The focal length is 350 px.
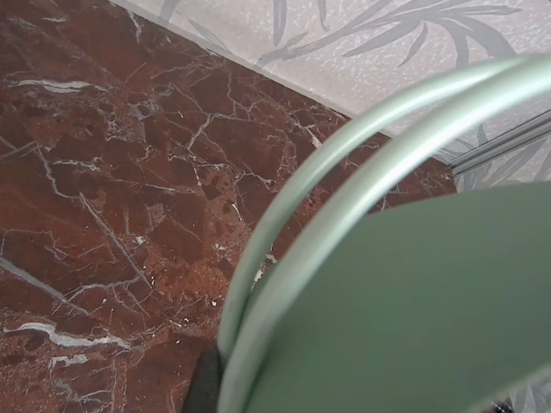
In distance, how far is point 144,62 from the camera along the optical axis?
531 millimetres

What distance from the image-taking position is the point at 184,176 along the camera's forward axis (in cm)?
50.7

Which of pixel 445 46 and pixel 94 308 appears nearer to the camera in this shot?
pixel 94 308

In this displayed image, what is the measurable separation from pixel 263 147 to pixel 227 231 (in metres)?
0.172

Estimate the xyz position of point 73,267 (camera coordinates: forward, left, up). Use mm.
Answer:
(386, 232, -65)

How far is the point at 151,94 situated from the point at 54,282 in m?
0.288

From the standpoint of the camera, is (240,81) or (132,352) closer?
(132,352)

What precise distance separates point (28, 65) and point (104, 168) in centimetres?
16.7

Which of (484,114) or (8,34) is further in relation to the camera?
(8,34)

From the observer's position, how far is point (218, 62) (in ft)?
2.054

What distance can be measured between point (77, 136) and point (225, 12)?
0.343 metres

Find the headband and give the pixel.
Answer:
[439, 294]

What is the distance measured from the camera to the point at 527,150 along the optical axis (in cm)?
88.4

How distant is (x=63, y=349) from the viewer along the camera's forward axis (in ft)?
1.176

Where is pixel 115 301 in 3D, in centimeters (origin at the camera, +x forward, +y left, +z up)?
(40.2, 18.8, -10.2)

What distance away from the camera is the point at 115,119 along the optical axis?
18.58 inches

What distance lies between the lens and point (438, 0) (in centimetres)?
61.0

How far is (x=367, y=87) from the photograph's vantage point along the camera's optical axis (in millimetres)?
778
